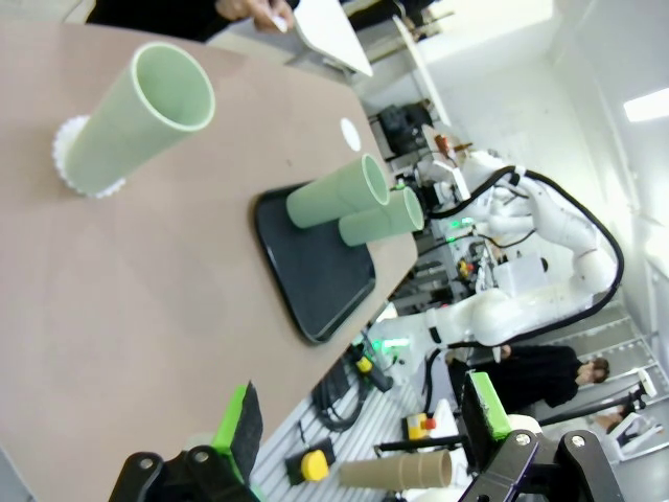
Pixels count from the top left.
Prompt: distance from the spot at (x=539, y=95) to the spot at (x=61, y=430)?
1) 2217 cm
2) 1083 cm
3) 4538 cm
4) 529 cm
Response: 4)

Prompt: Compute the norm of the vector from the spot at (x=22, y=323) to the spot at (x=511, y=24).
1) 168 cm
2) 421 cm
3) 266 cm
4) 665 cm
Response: 2)

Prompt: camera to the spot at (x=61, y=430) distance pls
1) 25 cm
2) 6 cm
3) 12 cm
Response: 1)

